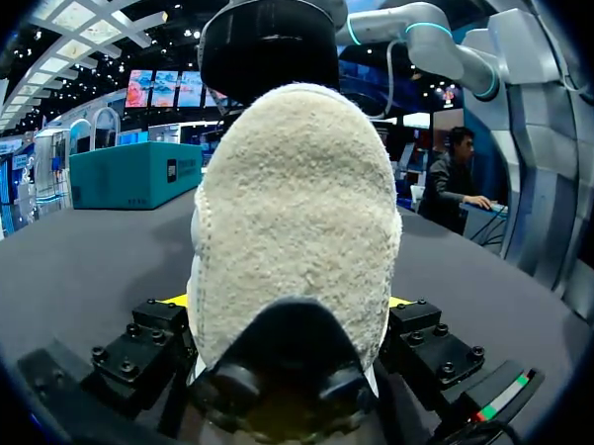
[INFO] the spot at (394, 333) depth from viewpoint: 6.7cm
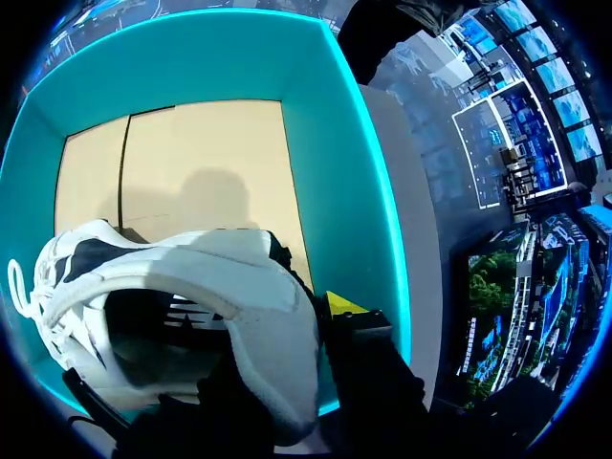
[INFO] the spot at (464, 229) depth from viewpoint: 159.0cm
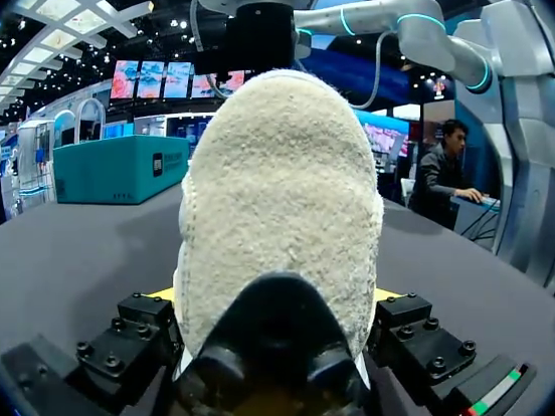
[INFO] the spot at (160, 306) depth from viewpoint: 6.5cm
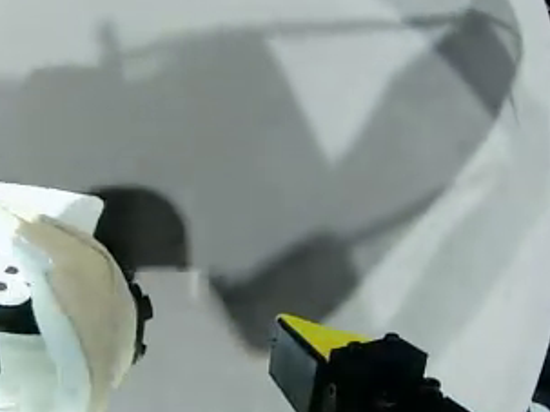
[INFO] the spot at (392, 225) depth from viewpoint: 27.8cm
